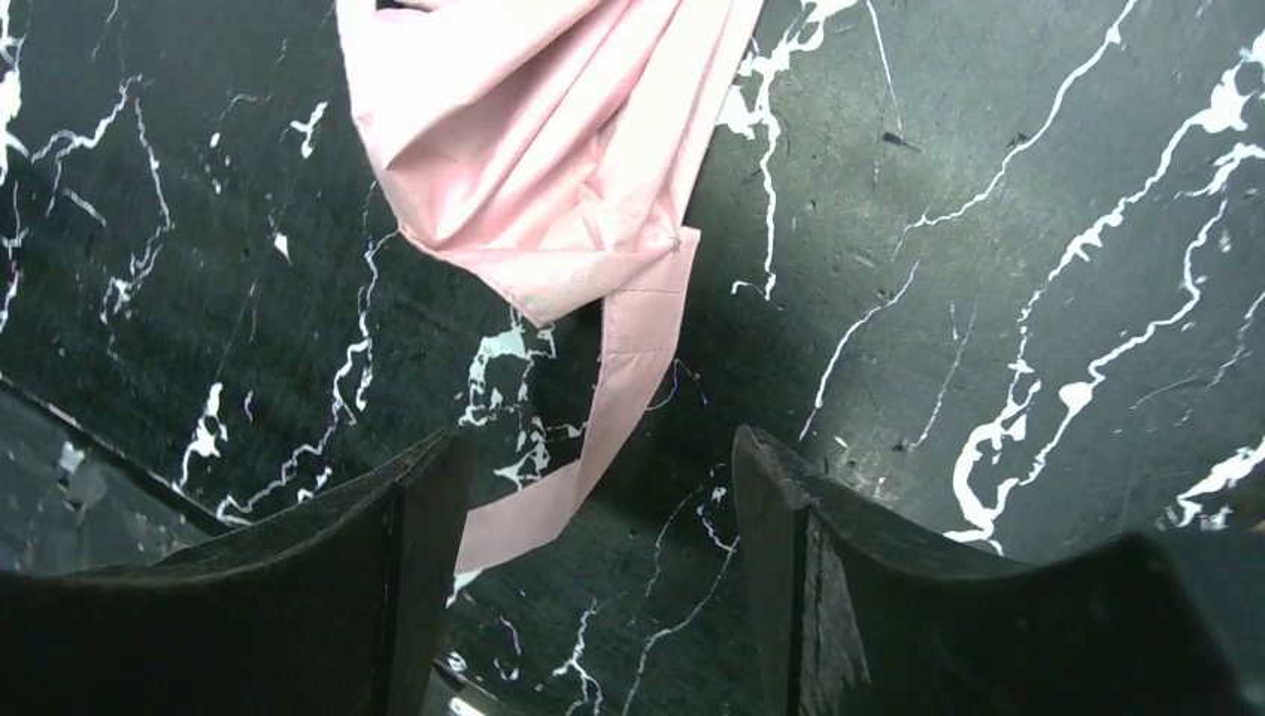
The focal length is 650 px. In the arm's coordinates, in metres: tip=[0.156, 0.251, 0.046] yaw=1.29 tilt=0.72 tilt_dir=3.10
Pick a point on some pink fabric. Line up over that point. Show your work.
Pink fabric: pixel (537, 103)
Spot straight below the gripper: (624, 411)
Error right in the image: about -0.019 m
Error up in the image: about 0.078 m
Image right, in the arm's axes = (cos(yaw), sin(yaw)) = (cos(1.29), sin(1.29)) = (0.277, 0.961)
Image up, in the arm's axes = (-sin(yaw), cos(yaw)) = (-0.961, 0.277)
Move = error right * image right + error up * image up = -0.019 * (0.277, 0.961) + 0.078 * (-0.961, 0.277) = (-0.080, 0.003) m
Goal = tip + move = (0.156, 0.251) + (-0.080, 0.003) = (0.076, 0.254) m
Distance to move = sqrt((-0.080)^2 + 0.003^2) = 0.080 m
Already lined up (within 0.02 m)? 0.080 >= 0.02, so no
